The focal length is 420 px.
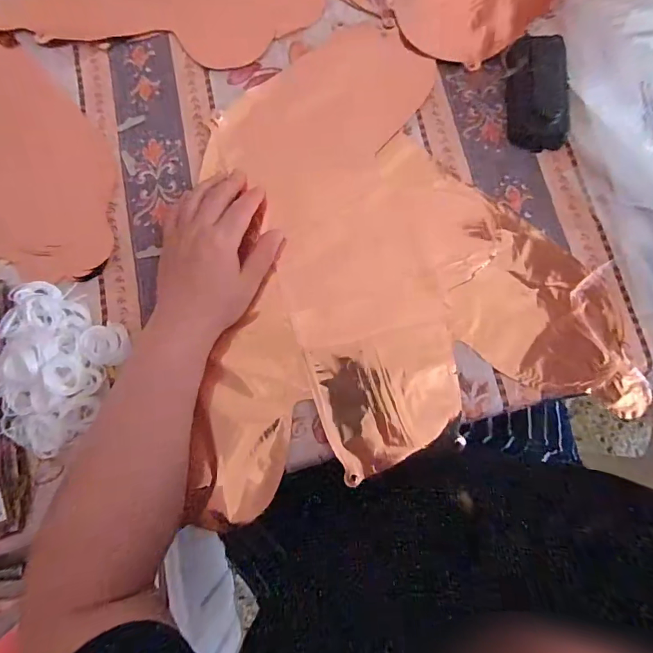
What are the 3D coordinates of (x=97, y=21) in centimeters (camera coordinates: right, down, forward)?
(-23.0, -30.6, 41.4)

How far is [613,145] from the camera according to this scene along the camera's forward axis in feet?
1.224

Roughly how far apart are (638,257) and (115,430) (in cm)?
45.4

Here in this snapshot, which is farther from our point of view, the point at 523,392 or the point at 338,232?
the point at 338,232

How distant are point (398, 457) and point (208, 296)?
0.201 metres

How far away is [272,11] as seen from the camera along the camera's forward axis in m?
0.408

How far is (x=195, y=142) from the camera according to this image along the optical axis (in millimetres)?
389

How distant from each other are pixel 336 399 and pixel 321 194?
0.615 ft

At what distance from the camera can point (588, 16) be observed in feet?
1.240

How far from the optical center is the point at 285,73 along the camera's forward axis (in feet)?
1.307

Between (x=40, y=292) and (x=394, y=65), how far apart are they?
379 mm

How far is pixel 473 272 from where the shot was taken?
1.165 ft

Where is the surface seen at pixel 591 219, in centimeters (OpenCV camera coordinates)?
(23.1, -9.3, 35.8)

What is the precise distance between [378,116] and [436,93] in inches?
2.30

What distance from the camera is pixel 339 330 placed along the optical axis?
1.156 ft

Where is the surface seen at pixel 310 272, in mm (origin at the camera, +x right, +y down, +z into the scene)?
(-14, -48, 368)

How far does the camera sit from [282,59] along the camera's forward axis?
40.2 centimetres

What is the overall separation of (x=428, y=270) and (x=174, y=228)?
0.720 ft

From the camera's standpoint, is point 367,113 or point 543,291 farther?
point 367,113

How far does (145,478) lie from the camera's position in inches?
12.87

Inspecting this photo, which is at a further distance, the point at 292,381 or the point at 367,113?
the point at 367,113
